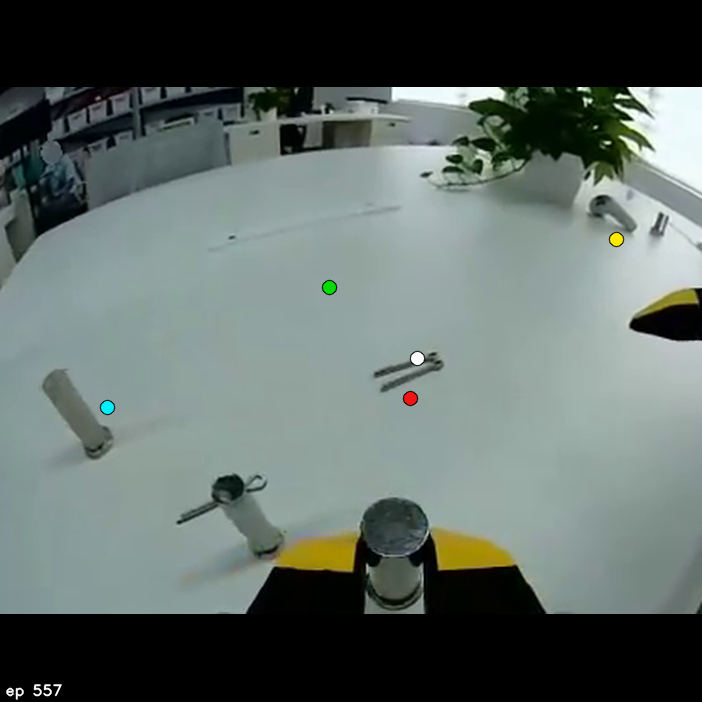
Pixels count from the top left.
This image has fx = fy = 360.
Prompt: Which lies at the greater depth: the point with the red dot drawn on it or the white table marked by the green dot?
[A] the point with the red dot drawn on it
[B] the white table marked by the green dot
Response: B

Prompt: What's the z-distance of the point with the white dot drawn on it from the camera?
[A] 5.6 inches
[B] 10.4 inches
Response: B

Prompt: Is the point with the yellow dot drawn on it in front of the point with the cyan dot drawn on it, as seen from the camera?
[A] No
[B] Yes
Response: A

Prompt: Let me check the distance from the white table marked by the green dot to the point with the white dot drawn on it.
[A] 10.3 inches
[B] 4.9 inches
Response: B

